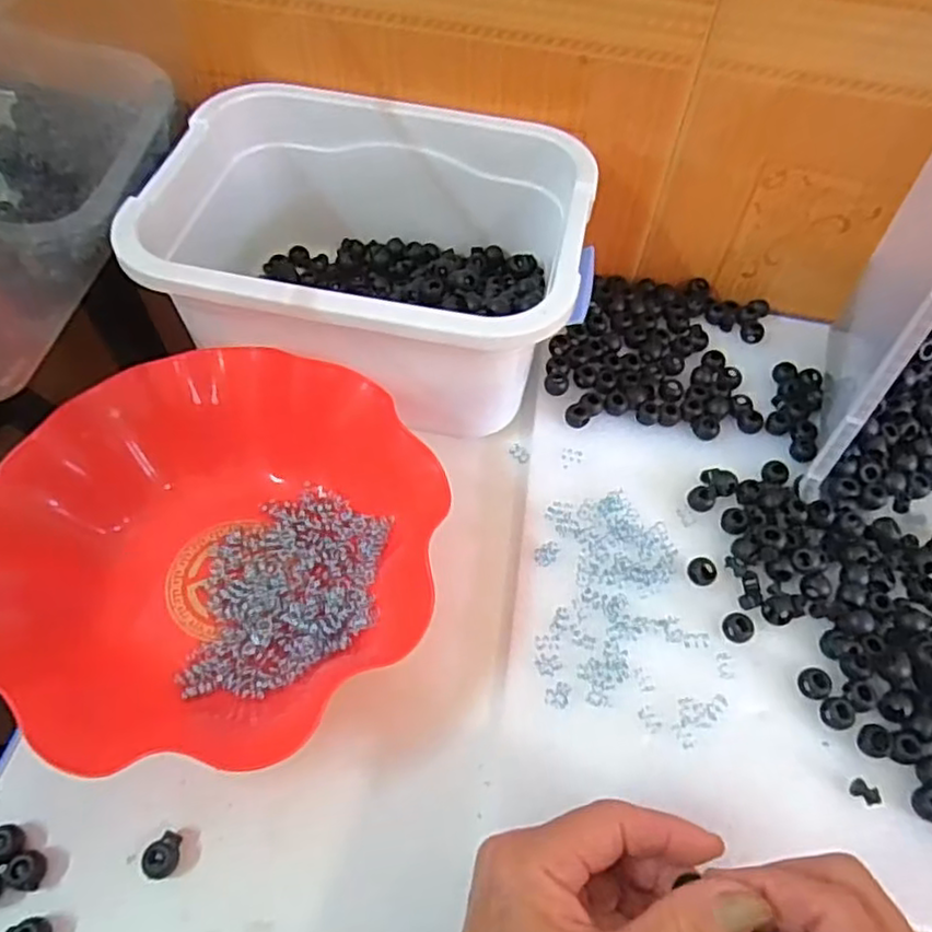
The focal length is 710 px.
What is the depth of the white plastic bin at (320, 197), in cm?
44.7
